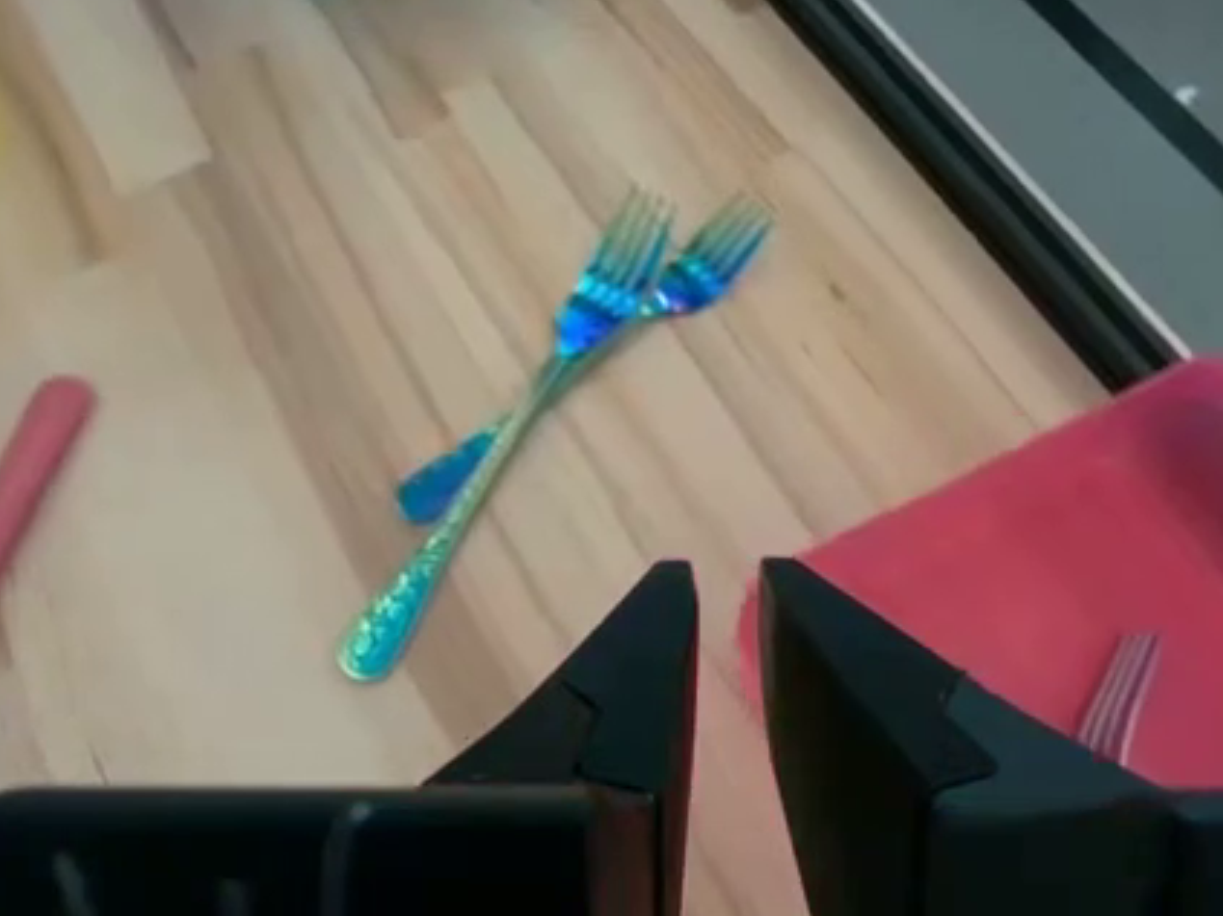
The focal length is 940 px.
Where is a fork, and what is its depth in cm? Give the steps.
Position in the image: (599, 310)
Edges: (360, 676), (664, 202)
Apparent span = sqrt((664 - 360)^2 + (676 - 202)^2) = 563 px
Real span ≈ 21.8 cm
Depth = focal length * real span / apparent span = 940 * 21.8 / 563 = 36.4 cm
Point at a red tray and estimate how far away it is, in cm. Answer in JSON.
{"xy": [1178, 524], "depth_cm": 33.5}
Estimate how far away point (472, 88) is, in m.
0.411
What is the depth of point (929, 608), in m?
0.324
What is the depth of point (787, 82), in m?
0.417
